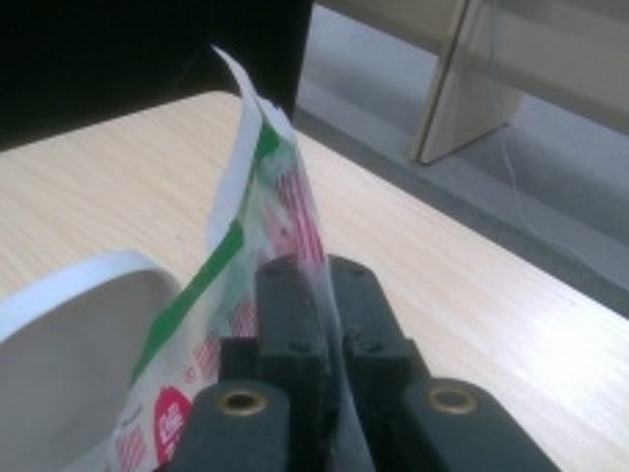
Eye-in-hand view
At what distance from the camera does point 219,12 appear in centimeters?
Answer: 113.8 cm
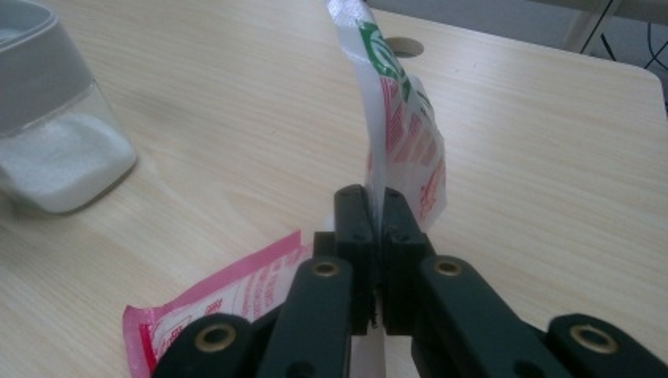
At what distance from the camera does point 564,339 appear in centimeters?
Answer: 5.3 cm
